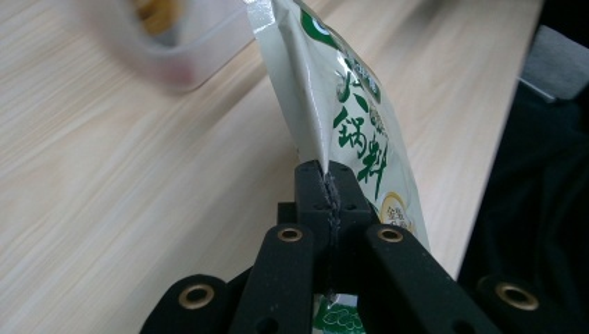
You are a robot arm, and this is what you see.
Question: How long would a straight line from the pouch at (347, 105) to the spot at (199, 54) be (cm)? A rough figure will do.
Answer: Straight line: 11 cm.

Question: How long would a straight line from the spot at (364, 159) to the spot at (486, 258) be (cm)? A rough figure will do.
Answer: Straight line: 19 cm.

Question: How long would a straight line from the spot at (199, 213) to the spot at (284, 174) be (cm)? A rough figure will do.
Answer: Straight line: 6 cm.

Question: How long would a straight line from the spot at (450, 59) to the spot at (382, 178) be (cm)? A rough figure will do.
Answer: Straight line: 21 cm.

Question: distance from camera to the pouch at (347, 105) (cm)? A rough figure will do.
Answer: Looks like 13 cm.

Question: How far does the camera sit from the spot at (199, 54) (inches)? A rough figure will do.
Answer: About 7 in from the camera.

